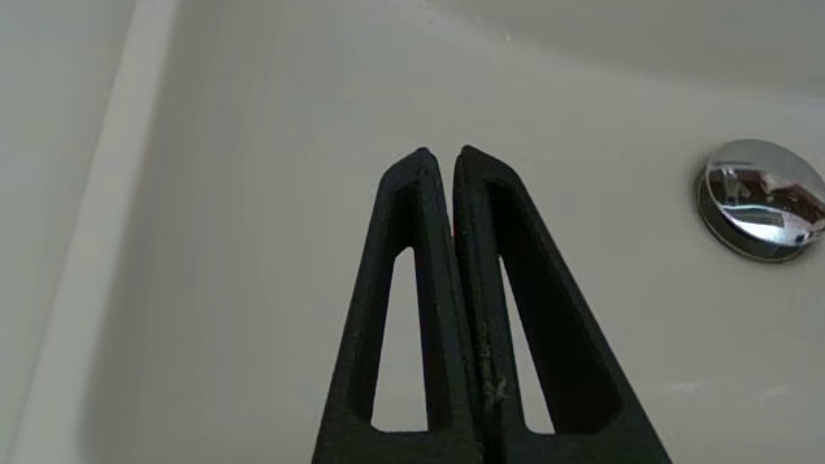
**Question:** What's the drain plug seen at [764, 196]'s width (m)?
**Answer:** My estimate is 0.07 metres.

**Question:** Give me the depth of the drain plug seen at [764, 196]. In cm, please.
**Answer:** It's about 44 centimetres away.

